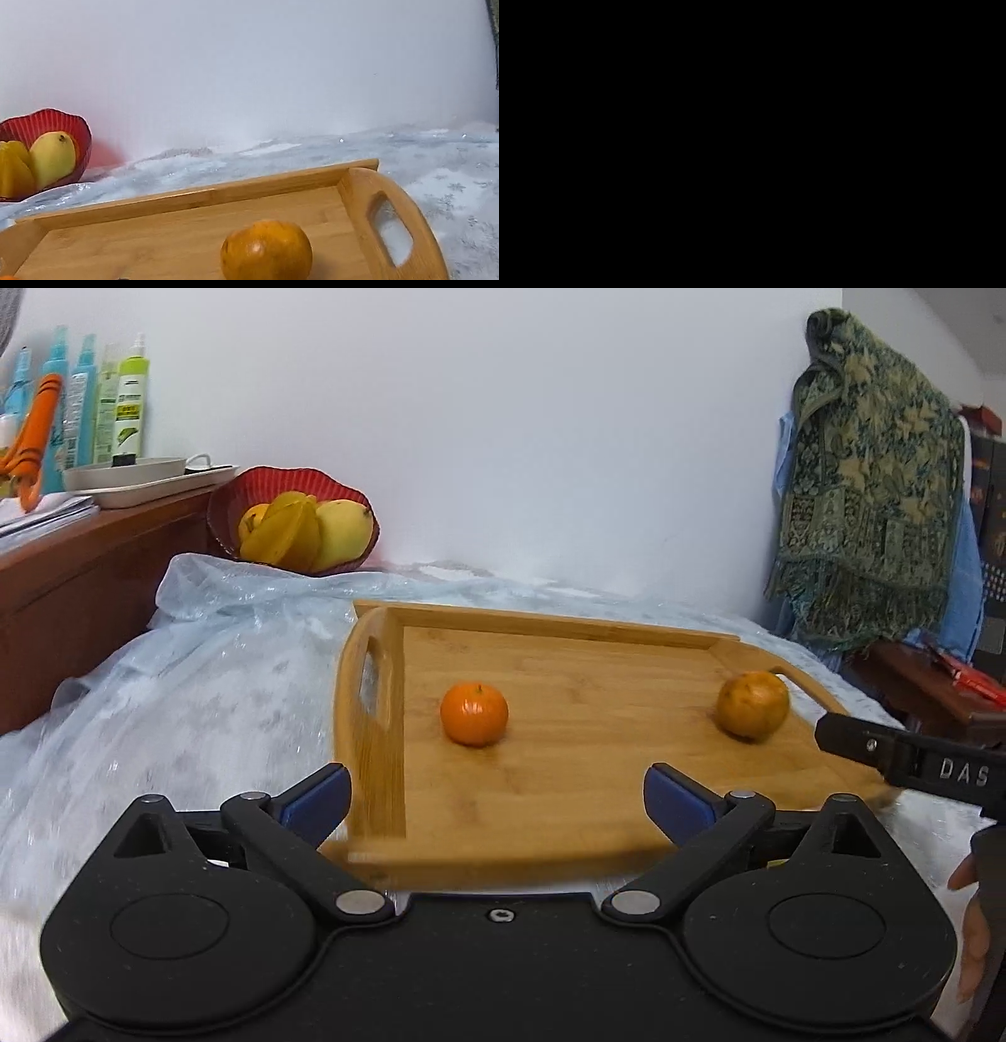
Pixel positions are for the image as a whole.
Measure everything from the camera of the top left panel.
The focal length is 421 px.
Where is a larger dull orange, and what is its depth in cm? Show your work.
Position in the image: (266, 261)
Opposite edges: (224, 277), (311, 245)
Apparent size = √((311 - 224)² + (277 - 245)²) = 93 px
Physical size ≈ 5.2 cm
Depth = focal length × physical size / apparent size = 421 × 5.2 / 93 = 23.5 cm
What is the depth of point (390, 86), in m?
0.679
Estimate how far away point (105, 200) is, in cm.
48.7
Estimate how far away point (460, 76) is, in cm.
66.3
